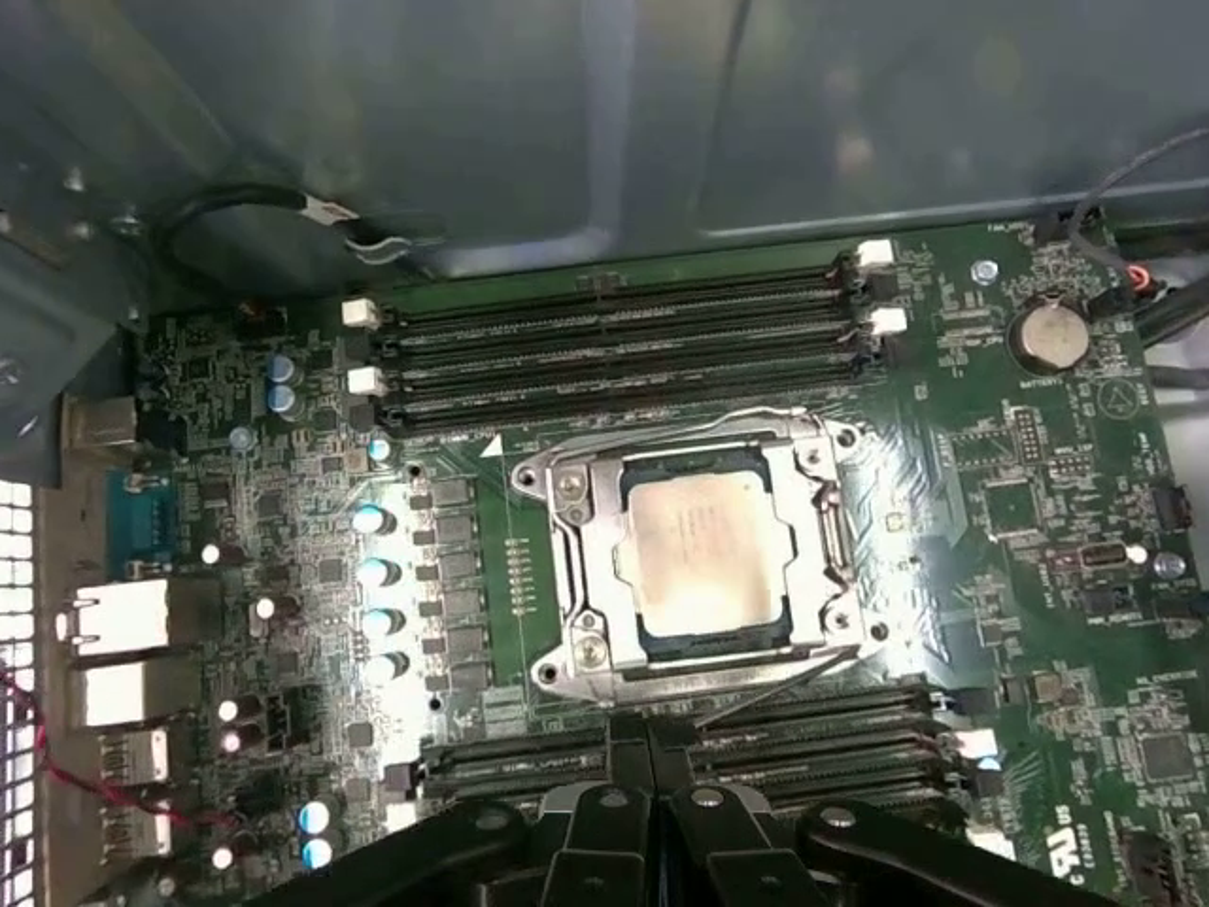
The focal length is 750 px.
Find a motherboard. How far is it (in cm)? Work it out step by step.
Pixel: (442, 524)
Edges: (108, 563), (1192, 563)
Apparent size = 1192 - 108 = 1084 px
True size ~ 30.7 cm
Depth = focal length * true size / apparent size = 750 * 30.7 / 1084 = 21.2 cm
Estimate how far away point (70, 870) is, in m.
0.17
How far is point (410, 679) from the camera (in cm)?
20.9
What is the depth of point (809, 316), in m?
0.22
